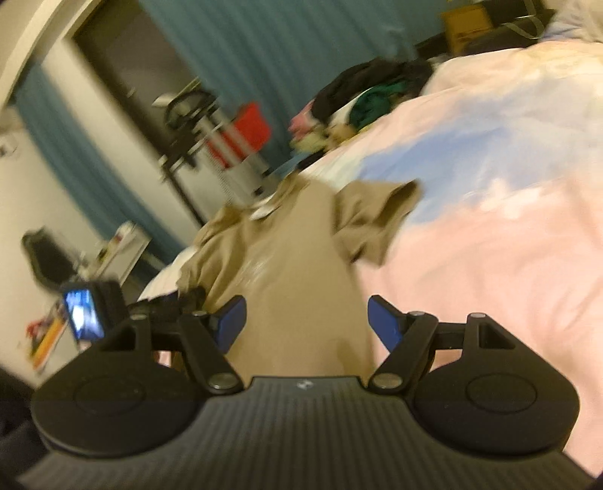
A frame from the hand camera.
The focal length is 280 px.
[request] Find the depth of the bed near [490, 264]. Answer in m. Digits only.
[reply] 0.230
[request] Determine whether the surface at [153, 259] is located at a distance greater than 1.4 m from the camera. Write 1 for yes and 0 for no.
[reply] 1
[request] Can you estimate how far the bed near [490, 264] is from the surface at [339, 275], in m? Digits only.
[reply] 0.175
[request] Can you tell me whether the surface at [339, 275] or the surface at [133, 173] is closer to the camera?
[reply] surface at [339, 275]
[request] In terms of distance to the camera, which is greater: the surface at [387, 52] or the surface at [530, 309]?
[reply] surface at [387, 52]
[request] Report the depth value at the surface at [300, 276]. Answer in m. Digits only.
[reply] 0.375
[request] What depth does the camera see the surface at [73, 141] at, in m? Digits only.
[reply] 1.518
